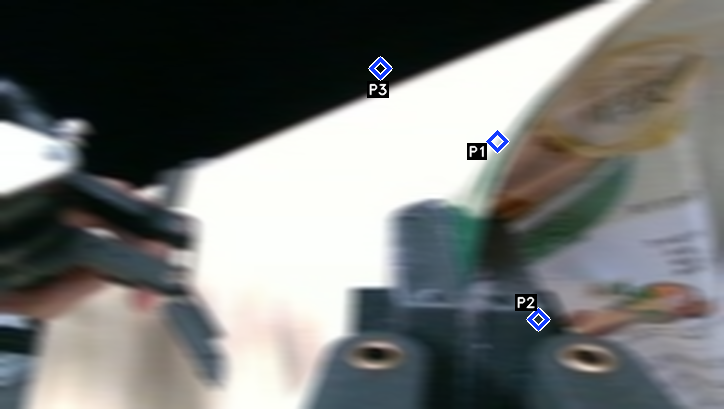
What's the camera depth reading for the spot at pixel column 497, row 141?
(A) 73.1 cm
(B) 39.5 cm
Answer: (B) 39.5 cm
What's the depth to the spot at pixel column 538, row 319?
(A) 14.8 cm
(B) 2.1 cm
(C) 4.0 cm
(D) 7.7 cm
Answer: (D) 7.7 cm
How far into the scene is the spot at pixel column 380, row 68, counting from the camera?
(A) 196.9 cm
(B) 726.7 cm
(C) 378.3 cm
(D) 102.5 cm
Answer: (D) 102.5 cm
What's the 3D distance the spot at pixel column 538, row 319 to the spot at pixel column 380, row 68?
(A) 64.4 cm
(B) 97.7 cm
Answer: (B) 97.7 cm
